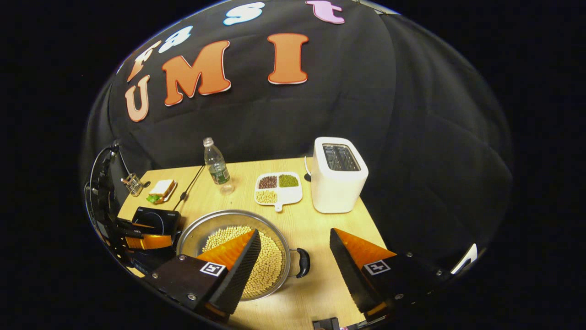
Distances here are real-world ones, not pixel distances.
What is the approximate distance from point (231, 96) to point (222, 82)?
3.40 inches

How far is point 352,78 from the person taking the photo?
1.557 ft

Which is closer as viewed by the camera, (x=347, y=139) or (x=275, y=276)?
(x=275, y=276)

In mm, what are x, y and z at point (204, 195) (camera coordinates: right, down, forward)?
(-336, 115, 471)

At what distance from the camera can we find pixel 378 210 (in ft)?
2.434

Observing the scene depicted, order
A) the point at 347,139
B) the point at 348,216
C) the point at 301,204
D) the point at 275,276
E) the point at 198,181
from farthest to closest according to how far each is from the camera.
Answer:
1. the point at 347,139
2. the point at 198,181
3. the point at 301,204
4. the point at 348,216
5. the point at 275,276

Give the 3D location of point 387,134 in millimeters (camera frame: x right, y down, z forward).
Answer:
(486, -198, 631)

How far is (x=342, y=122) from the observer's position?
62.2 centimetres

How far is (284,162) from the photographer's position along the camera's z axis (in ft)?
2.124

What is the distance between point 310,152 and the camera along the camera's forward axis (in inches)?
28.73

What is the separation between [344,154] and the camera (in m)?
0.380

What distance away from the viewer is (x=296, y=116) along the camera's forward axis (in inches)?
23.62

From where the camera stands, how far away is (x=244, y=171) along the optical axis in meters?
0.606

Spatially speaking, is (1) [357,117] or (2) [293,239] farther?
(1) [357,117]

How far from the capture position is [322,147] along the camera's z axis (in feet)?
1.328

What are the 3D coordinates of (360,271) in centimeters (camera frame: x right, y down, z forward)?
(4.3, 7.5, 6.4)

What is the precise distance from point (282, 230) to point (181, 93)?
72.1 cm

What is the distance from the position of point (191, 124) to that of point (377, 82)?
0.891 metres

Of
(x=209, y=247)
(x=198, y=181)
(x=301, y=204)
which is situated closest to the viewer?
(x=209, y=247)

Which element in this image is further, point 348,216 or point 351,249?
point 348,216

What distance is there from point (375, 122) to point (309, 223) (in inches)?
23.88

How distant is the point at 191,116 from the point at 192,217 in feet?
1.614

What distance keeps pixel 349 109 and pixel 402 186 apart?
19.36 inches
